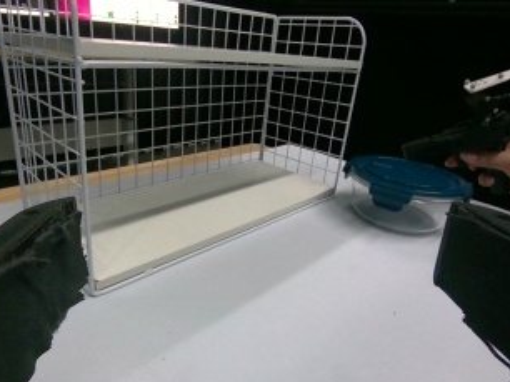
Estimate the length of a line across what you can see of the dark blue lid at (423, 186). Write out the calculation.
True span: about 13.8 cm
Edges: (359, 179), (470, 192)
Span in pixels = sqrt((470 - 359)^2 + (192 - 179)^2) = 112 px
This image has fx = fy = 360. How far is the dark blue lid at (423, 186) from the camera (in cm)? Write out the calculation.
Depth = focal length * true span / span in pixels = 360 * 13.8 / 112 = 44.4 cm
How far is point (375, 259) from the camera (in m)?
0.403
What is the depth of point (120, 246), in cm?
35.9
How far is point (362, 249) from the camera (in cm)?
42.2
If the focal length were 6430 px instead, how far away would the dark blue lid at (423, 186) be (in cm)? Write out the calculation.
Depth = focal length * true span / span in pixels = 6430 * 13.8 / 112 = 792.3 cm
